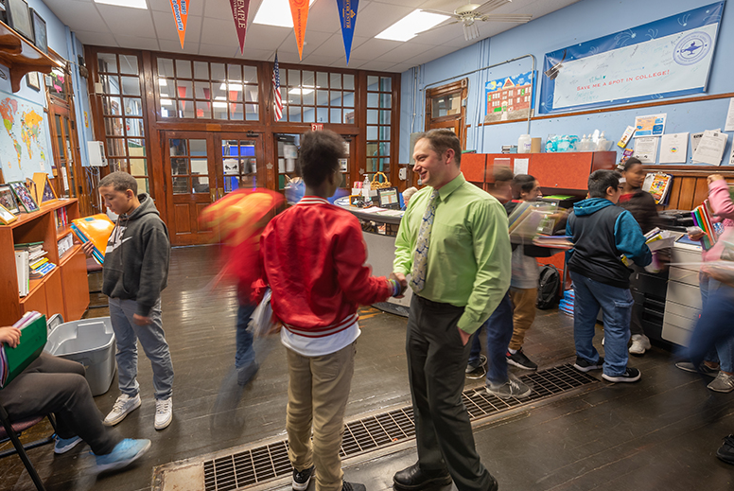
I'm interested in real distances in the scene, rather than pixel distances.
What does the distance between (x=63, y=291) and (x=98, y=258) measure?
4.36 ft

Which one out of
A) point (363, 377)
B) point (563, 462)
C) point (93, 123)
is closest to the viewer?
point (563, 462)

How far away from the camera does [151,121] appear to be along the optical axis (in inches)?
230

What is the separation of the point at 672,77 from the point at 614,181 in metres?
2.04

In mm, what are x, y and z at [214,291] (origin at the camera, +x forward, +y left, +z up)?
(4101, 1794, -523)

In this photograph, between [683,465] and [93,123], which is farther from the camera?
[93,123]

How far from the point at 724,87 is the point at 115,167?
789 cm

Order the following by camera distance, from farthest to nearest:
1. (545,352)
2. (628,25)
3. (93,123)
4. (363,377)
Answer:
(93,123), (628,25), (545,352), (363,377)

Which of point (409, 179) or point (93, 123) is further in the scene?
point (409, 179)

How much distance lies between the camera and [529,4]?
4.38m

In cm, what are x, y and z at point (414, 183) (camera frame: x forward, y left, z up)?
(801, -100, 141)

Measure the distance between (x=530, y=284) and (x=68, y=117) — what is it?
563cm

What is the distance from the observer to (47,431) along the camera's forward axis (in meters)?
2.07

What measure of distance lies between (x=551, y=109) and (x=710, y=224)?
240cm

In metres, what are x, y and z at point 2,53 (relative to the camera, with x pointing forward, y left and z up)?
(2.31, 2.66, 1.40)

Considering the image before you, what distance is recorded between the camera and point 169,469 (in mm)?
1845

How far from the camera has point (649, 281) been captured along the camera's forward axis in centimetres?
333

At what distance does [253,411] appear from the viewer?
2.30 metres

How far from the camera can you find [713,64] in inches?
134

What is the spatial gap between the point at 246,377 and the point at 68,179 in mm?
3783

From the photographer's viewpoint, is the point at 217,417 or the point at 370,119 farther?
the point at 370,119

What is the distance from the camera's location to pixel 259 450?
6.59 ft

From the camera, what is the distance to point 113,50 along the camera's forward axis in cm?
540
